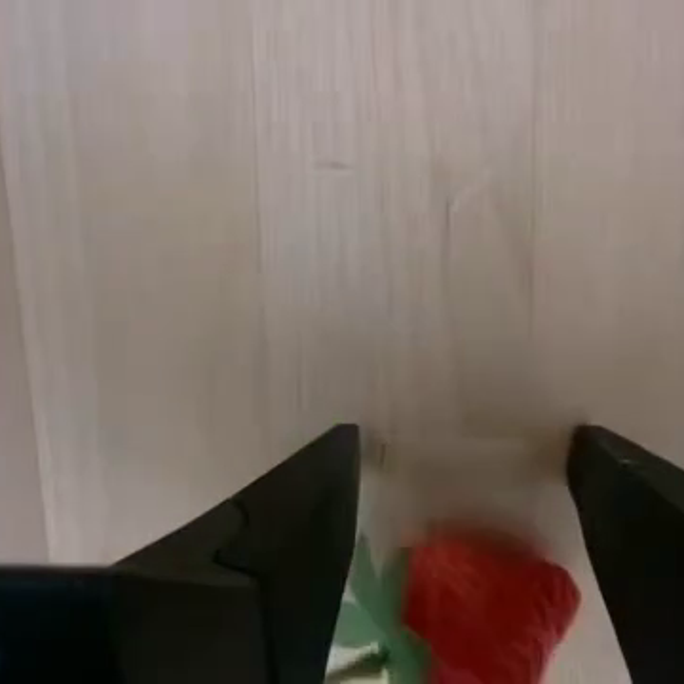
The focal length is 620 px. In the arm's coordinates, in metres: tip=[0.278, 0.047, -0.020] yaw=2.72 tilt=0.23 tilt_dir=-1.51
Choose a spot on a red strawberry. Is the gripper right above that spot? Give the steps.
Red strawberry: pixel (487, 607)
Going straight down, the gripper lands at: (463, 455)
Offset right in the image ≈ 0.004 m
Offset up in the image ≈ -0.024 m
Image right, in the arm's axes = (cos(yaw), sin(yaw)) = (cos(2.72), sin(2.72)) = (-0.912, 0.409)
Image up, in the arm's axes = (-sin(yaw), cos(yaw)) = (-0.409, -0.912)
Move = offset right × image right + offset up × image up = 0.004 × (-0.912, 0.409) + (-0.024) × (-0.409, -0.912) = (0.006, 0.024) m
Goal = tip + move = (0.278, 0.047) + (0.006, 0.024) = (0.284, 0.071) m
Distance to move = √(0.006² + 0.024²) = 0.025 m
Lined up (within 0.02 m)? 0.025 ≥ 0.02, so no
